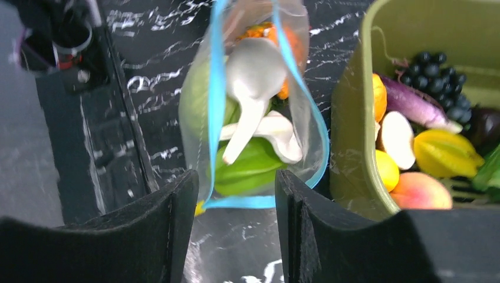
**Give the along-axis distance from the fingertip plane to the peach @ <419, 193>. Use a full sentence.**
To be level with the peach @ <419, 193>, the gripper must still advance 5.7 centimetres.

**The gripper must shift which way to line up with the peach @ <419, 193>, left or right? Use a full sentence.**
The peach @ <419, 193> is positioned to the gripper's right.

